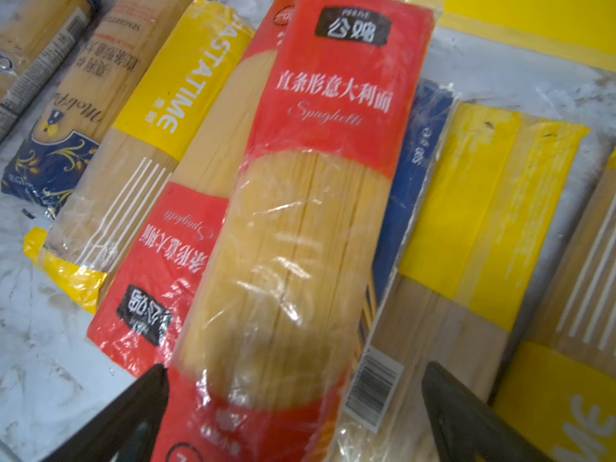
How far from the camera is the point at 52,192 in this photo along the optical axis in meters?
0.20

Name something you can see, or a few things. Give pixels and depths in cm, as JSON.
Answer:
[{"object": "dark blue packet", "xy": [420, 168], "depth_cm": 15.6}]

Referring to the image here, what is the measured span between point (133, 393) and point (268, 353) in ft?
0.16

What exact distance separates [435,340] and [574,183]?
163mm

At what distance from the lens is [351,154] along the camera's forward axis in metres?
0.13

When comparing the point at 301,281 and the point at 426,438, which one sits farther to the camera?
the point at 426,438

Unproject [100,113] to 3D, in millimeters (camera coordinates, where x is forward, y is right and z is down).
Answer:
(222, -186, -98)

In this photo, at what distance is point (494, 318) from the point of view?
0.17 metres

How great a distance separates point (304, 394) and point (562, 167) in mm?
215

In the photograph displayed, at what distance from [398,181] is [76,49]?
37.3 cm

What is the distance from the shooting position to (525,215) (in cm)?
17.7

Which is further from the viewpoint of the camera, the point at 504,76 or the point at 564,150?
the point at 504,76

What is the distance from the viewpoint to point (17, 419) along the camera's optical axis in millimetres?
190

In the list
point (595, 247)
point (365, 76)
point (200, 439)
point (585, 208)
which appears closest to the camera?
point (200, 439)

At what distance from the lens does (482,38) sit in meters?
0.24

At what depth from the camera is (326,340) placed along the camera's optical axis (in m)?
0.11

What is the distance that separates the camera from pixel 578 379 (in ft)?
0.48

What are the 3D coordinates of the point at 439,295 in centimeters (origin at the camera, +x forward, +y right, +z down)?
(16.7, 8.2, 3.8)
